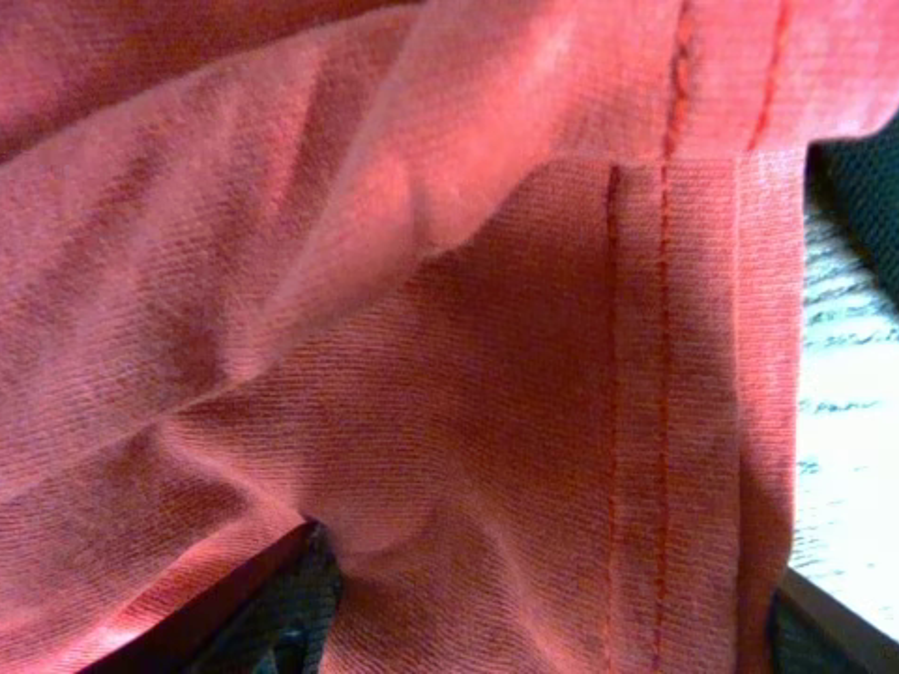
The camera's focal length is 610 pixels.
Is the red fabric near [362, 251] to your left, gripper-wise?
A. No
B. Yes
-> B
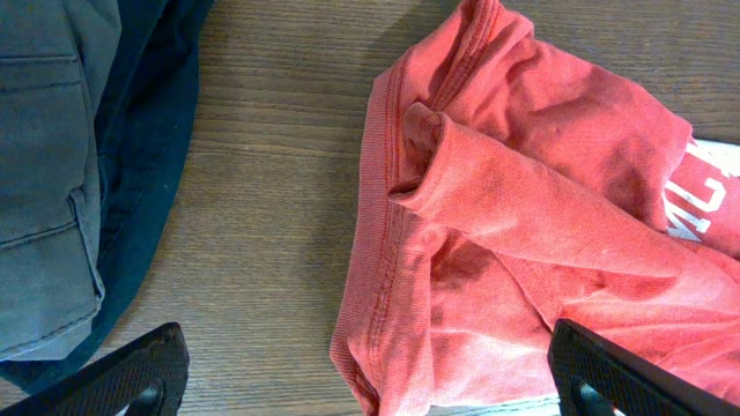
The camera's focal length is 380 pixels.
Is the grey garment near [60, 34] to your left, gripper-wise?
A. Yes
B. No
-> A
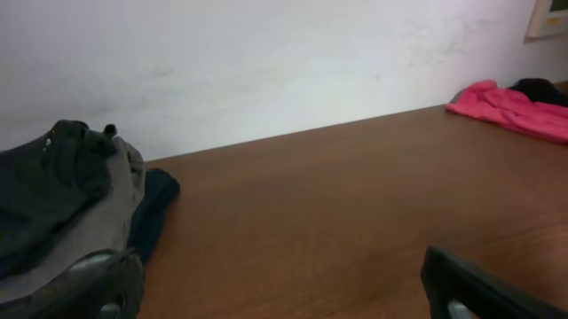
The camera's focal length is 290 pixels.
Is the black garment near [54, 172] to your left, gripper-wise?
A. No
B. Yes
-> B
